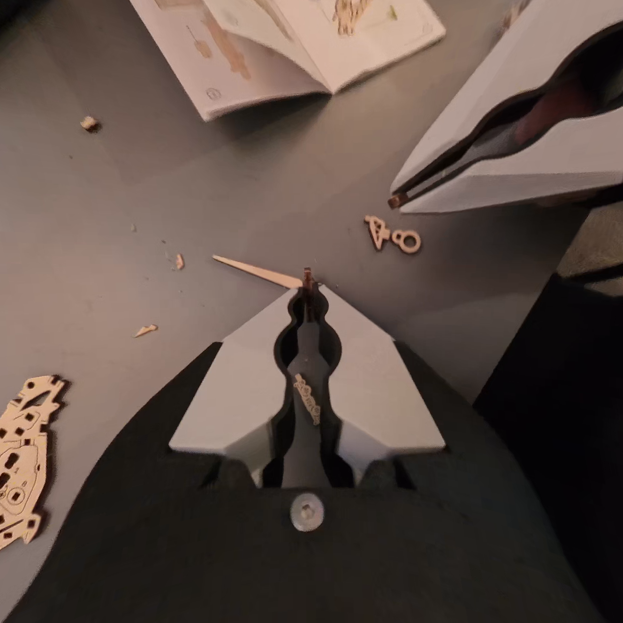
Prompt: How far do you reckon the spot at column 286, row 439 is from the spot at column 302, row 369? Use centimeters. Roughly is fine.
Response: ~8cm.

Prompt: Tell me how far into the scene the spot at column 327, row 464 sits, measured from the camera. Use centimeters. Roughly is fine.
Response: ~15cm.

Prompt: How far is the spot at column 419, row 321 from where the picture was taken? Use centimeters. Roughly is fine.
Response: ~17cm.

Prompt: quick q: the spot at column 286, row 439 farther from cam than the spot at column 302, row 369? (yes/no)
Response: No.

Prompt: What depth does the camera see the spot at column 104, row 173 at? Use centimeters. Roughly is fine.
Response: ~16cm.

Prompt: Tell me the distance between the camera and the spot at column 264, row 135. Use centimeters. Roughly is fine.
Response: ~18cm.

Prompt: Estimate the distance from the camera to the spot at column 496, row 286. Use centimeters. Roughly is fine.
Response: ~17cm.

